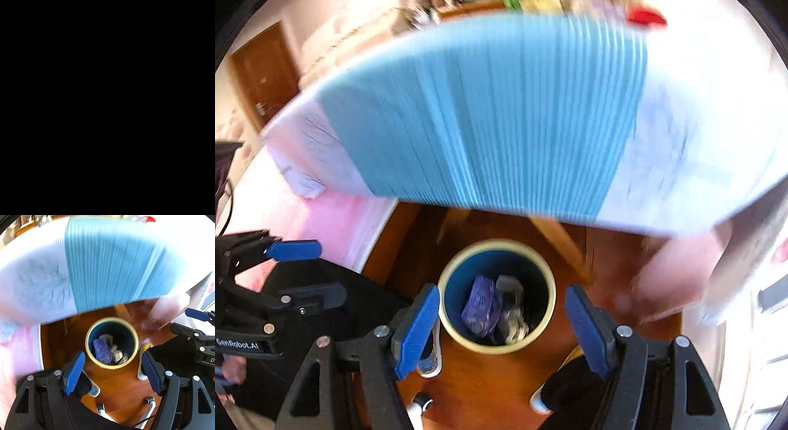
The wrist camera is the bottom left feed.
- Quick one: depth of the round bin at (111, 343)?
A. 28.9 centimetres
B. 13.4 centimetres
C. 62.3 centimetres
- C.
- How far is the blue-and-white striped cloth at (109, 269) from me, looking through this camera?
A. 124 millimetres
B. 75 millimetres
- A.
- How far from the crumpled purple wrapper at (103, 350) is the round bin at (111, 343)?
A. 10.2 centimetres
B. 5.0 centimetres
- A.
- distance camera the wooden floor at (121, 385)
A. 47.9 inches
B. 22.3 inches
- B.
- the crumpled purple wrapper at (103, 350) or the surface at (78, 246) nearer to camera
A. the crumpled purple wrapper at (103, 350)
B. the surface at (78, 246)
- B.
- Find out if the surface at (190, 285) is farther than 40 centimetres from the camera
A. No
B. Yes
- A.
